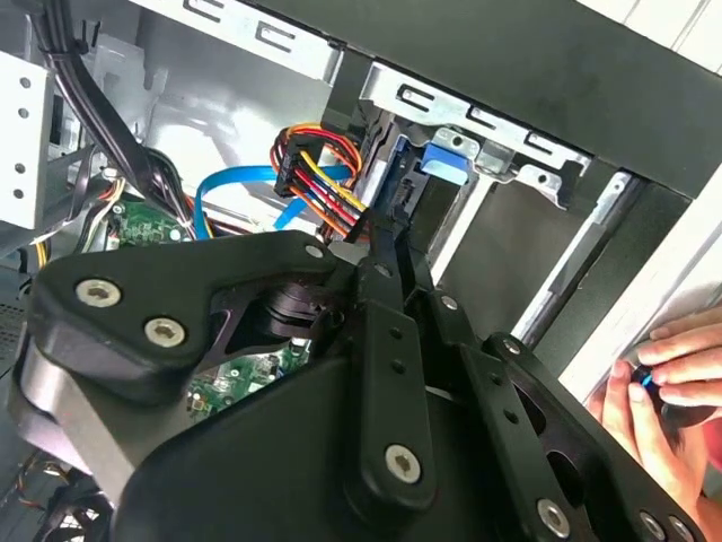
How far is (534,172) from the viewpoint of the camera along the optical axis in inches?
6.50

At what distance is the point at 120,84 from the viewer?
0.791ft

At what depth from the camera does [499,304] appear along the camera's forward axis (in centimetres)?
23.2

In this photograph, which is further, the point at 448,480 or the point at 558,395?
the point at 558,395

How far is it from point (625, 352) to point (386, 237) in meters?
0.360

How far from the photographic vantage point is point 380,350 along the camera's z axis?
83mm

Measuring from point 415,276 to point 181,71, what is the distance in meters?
0.246

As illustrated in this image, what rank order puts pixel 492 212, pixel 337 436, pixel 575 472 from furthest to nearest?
pixel 492 212 → pixel 575 472 → pixel 337 436

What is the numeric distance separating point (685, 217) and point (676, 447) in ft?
0.677

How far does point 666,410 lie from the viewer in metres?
0.369

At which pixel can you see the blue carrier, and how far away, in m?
(439,168), 0.161 m

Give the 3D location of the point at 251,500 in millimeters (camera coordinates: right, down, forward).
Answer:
(-14, 29, 56)

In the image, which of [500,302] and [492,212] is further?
[492,212]

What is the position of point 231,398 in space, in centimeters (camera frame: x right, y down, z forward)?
(-11.3, 11.5, 39.9)

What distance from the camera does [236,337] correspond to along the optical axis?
0.338ft

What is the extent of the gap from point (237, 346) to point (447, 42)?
0.106m

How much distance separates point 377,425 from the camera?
6.6 cm

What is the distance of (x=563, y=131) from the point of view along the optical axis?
0.475 feet
